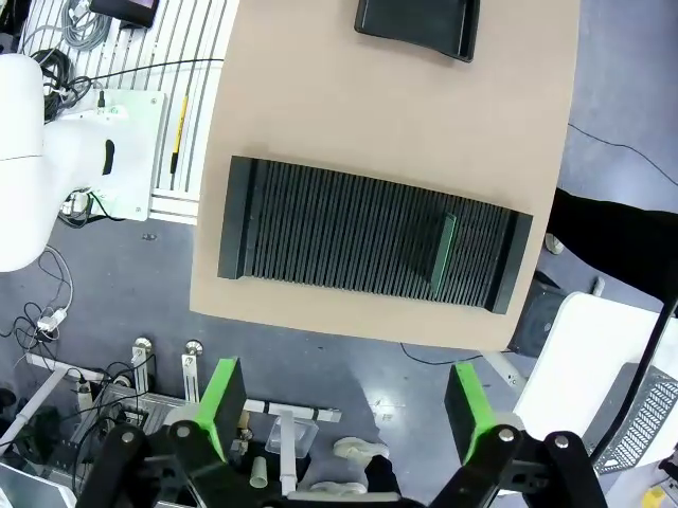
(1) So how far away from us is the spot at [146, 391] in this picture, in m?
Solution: I'd say 1.471 meters.
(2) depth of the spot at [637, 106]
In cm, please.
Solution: I'd estimate 146.5 centimeters.
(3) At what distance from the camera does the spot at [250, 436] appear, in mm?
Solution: The camera is 1676 millimeters from the spot at [250, 436].
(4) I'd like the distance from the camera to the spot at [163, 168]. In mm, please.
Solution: 651 millimeters.
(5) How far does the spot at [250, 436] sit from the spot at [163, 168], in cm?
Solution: The distance is about 144.9 centimeters.
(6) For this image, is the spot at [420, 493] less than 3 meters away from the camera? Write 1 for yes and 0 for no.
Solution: 1
